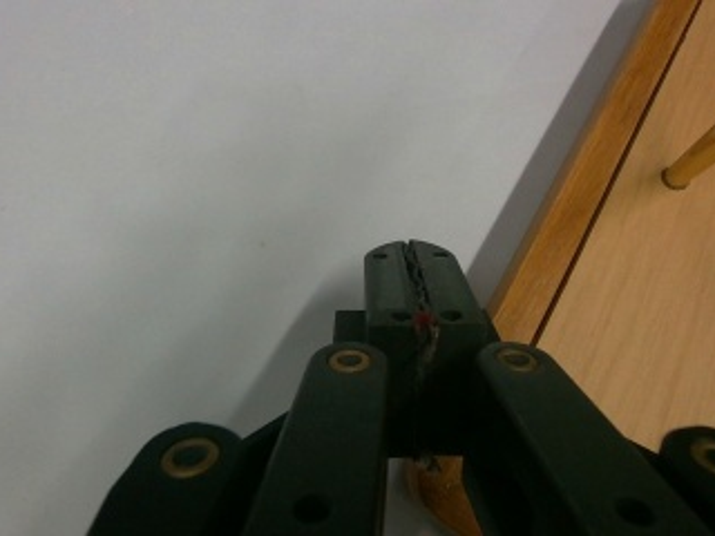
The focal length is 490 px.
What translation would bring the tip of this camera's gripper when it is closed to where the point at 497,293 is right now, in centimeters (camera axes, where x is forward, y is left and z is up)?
(0.1, -2.3, 0.1)

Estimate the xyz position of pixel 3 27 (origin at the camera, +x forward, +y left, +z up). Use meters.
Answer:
(0.145, 0.106, 0.072)

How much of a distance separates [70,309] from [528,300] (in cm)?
10.6

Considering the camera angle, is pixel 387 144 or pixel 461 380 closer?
pixel 461 380

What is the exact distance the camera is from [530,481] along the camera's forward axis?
0.054 m

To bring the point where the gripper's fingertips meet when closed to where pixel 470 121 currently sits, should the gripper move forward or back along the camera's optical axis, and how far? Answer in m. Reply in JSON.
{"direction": "forward", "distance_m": 0.023}

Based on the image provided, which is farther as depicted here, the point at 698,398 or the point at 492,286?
the point at 492,286

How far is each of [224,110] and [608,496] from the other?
0.420ft

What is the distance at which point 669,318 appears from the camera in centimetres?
11.5

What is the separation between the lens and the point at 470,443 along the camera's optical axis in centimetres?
7.7

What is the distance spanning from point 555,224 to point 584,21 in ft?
0.261

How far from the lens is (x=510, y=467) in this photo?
0.060 metres

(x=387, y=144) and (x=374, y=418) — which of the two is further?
(x=387, y=144)

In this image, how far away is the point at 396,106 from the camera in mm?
138

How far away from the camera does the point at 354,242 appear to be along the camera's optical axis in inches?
4.88

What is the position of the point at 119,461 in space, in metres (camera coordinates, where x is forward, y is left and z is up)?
(0.106, 0.052, -0.043)

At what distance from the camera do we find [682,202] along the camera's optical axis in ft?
0.402

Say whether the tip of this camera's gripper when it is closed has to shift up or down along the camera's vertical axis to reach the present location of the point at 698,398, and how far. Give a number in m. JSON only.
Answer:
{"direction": "down", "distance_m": 0.019}

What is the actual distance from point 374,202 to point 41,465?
98 millimetres

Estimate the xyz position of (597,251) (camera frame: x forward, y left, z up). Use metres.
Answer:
(0.118, -0.059, 0.004)

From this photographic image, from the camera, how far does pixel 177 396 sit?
111 mm

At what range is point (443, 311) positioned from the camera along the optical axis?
0.077 m

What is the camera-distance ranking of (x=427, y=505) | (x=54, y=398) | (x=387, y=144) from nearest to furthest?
(x=427, y=505), (x=54, y=398), (x=387, y=144)

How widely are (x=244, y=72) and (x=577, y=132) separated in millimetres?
97

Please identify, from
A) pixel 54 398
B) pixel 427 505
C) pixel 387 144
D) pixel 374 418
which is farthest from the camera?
pixel 387 144

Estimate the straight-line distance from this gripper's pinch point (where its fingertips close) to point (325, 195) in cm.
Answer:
3.6
